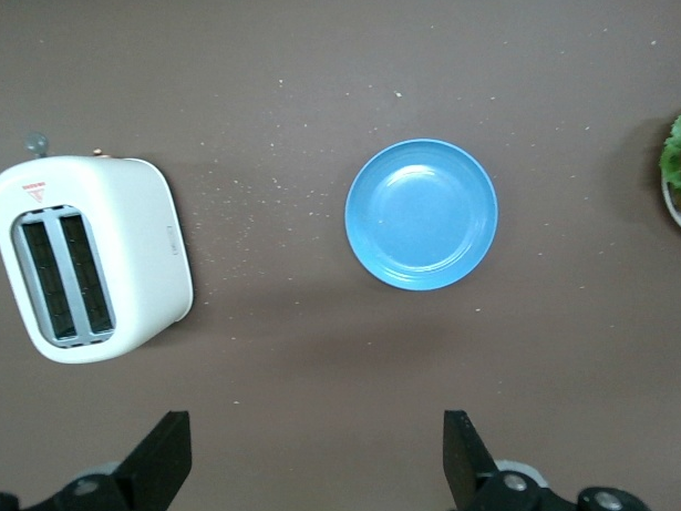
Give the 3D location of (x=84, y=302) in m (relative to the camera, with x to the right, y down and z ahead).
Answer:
(-0.274, 0.050, 0.459)

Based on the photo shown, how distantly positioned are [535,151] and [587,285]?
0.200m

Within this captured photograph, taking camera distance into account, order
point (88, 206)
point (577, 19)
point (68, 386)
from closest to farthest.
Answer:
point (88, 206) < point (577, 19) < point (68, 386)

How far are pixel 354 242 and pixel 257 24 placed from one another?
30.7cm

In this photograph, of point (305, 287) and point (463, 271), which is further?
point (305, 287)

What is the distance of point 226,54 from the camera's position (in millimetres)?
560

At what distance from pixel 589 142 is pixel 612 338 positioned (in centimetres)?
27.5

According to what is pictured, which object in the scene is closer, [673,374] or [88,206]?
[88,206]

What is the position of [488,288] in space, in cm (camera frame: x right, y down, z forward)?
(20.7, 4.6, 59.4)

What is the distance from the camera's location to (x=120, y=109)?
579 mm

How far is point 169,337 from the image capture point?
0.629 metres

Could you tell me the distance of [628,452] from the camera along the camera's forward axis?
2.041 feet

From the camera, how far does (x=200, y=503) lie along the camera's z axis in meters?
0.674

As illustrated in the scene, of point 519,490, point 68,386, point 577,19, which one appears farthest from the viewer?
point 68,386

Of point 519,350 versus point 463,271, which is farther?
point 519,350

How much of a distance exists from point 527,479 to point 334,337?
1.705ft

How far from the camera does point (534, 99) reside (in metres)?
0.550

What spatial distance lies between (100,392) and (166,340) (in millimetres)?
139

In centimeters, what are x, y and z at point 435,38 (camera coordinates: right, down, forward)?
(12.2, -27.7, 54.4)

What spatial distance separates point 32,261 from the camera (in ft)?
1.490

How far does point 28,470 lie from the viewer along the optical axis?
2.223ft

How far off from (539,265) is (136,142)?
577 mm

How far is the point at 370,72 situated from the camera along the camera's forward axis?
555mm
